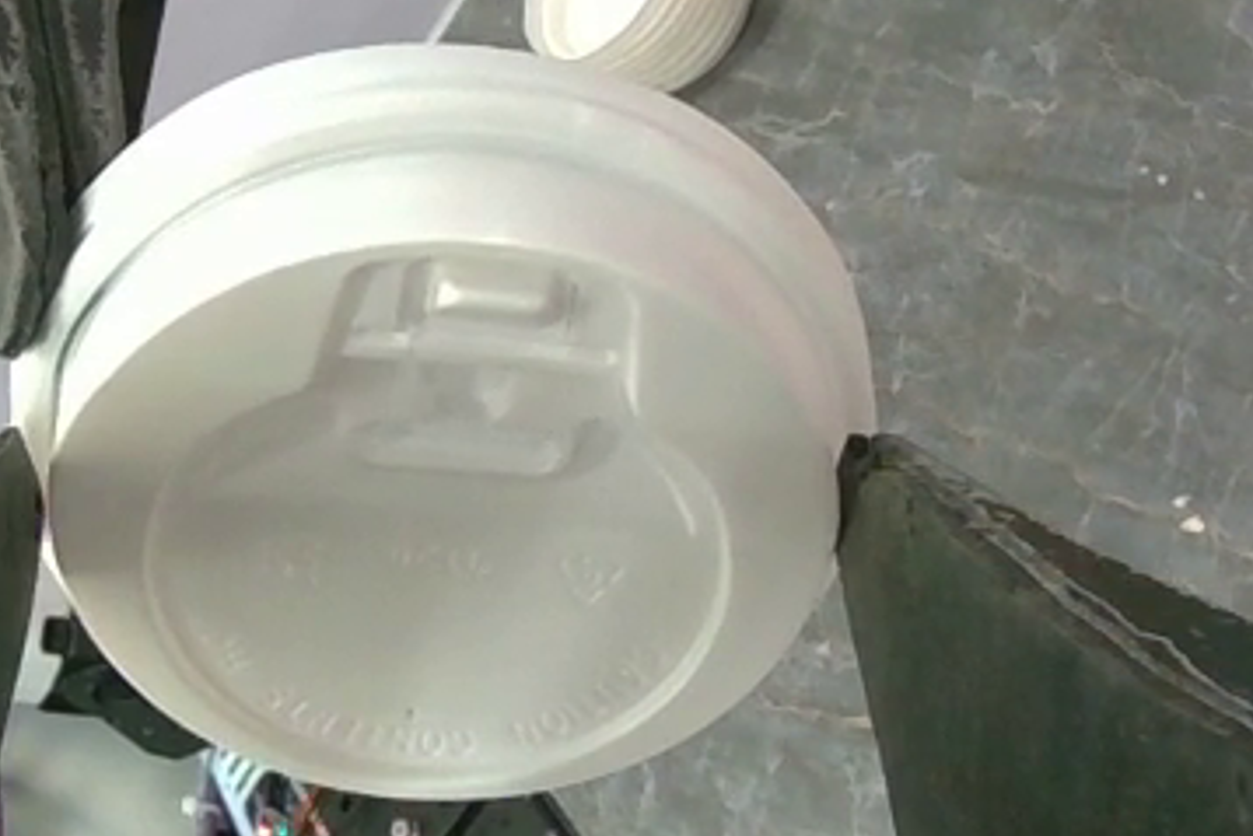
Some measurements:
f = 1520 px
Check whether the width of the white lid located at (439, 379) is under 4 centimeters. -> No
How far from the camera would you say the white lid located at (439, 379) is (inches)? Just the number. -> 5.4
